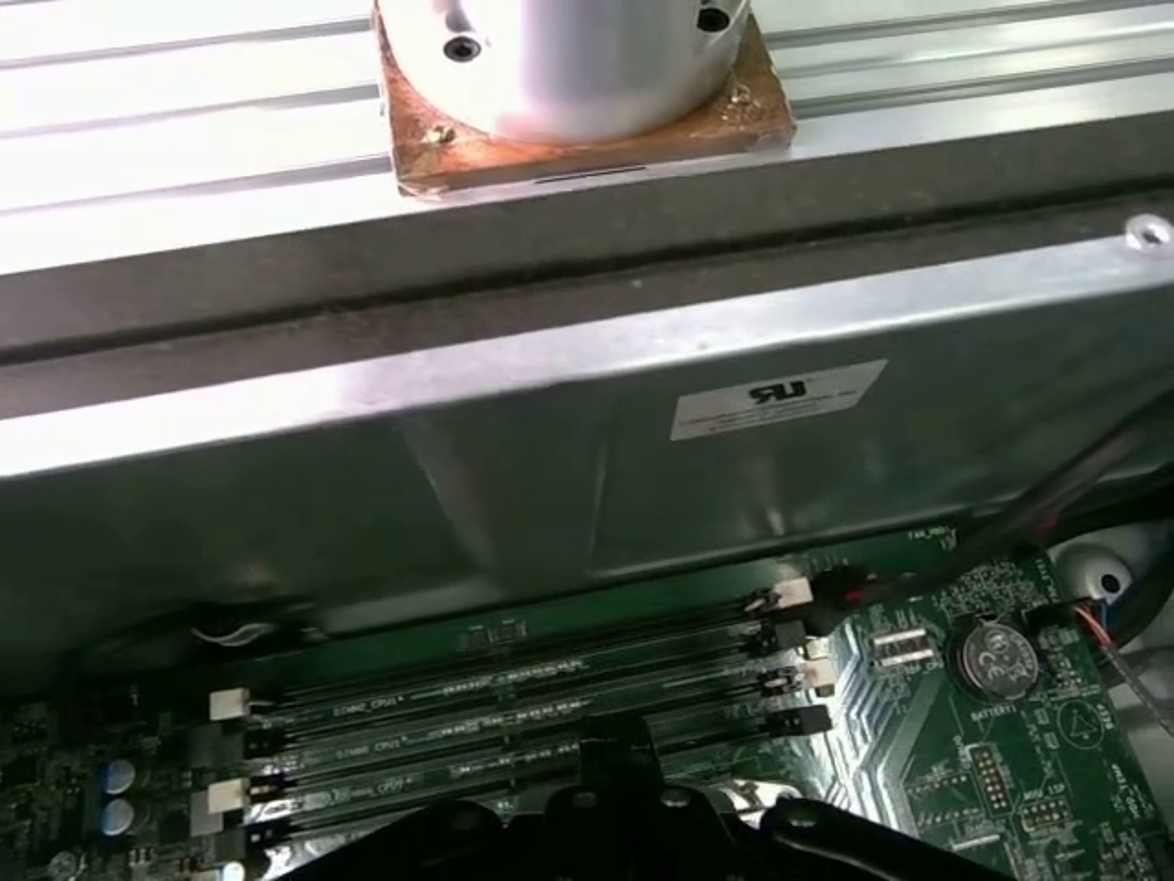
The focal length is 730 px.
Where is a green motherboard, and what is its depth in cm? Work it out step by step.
Position in the image: (947, 716)
Edge pixels: (13, 704), (1110, 704)
Apparent size = 1110 - 13 = 1097 px
True size ≈ 29.2 cm
Distance = focal length × true size / apparent size = 730 × 29.2 / 1097 = 19.4 cm
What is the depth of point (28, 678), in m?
0.172
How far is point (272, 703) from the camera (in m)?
0.184
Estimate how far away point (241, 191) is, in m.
0.269
